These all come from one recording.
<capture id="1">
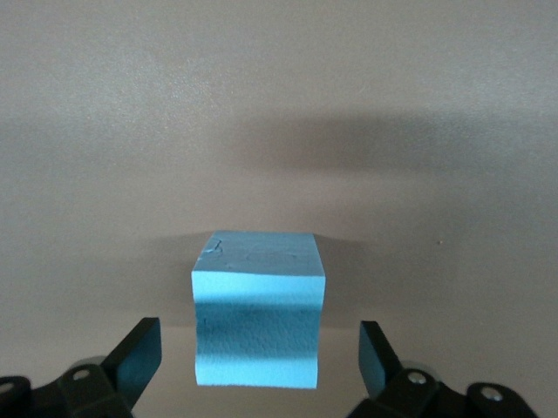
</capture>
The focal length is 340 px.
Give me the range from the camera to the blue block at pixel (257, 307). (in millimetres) 142 mm
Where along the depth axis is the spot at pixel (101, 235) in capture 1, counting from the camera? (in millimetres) 203 mm
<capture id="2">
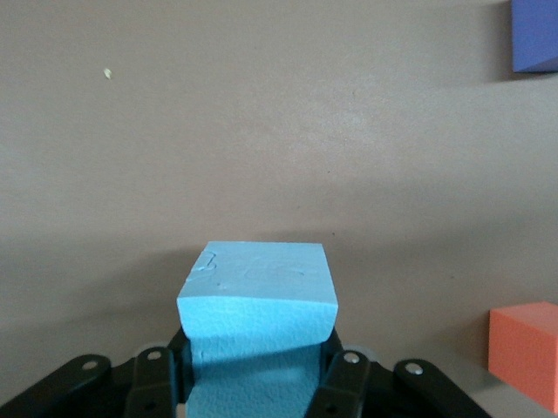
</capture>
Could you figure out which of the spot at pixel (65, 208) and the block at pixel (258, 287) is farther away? The spot at pixel (65, 208)
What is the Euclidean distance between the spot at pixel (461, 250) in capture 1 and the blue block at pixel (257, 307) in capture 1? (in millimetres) 138 mm
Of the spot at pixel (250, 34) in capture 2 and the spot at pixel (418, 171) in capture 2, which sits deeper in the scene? The spot at pixel (418, 171) in capture 2
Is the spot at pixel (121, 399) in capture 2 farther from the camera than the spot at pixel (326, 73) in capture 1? Nope
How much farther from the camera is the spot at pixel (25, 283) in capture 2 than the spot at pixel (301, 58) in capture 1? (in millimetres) 31 mm
